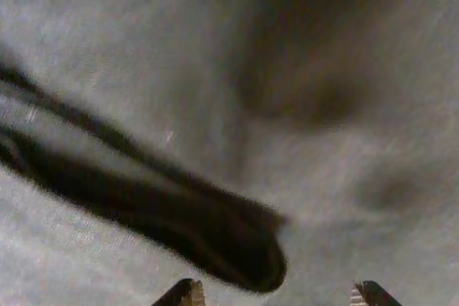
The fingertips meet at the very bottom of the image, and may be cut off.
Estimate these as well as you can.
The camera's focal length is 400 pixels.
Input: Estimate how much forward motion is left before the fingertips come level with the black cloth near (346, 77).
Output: ~45mm
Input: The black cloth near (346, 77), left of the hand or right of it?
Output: right
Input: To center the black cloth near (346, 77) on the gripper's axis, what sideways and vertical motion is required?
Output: right 21mm; up 43mm
